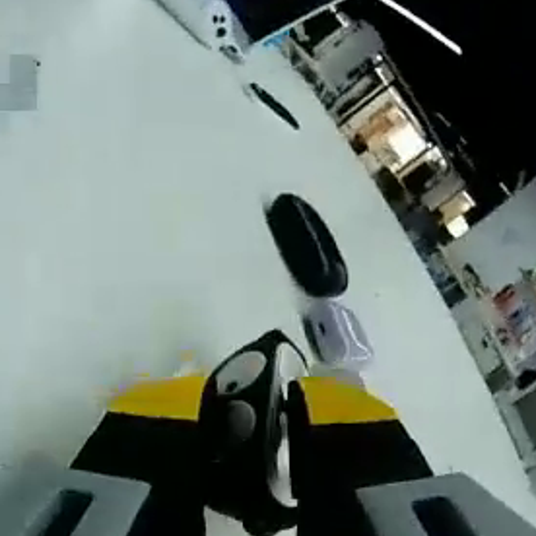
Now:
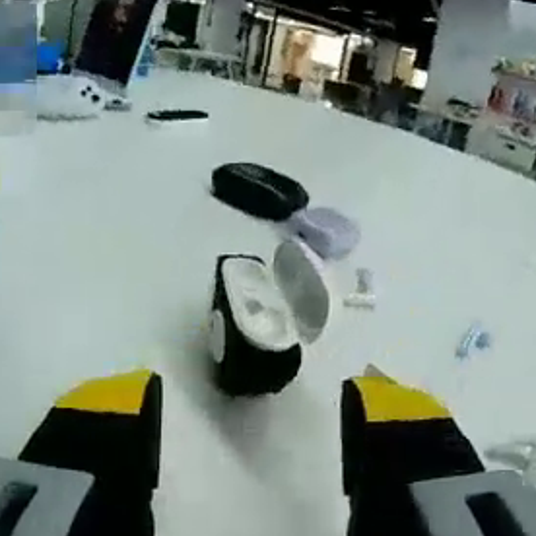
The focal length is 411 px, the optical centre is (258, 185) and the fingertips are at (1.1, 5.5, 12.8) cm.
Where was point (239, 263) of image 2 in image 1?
[288, 353]
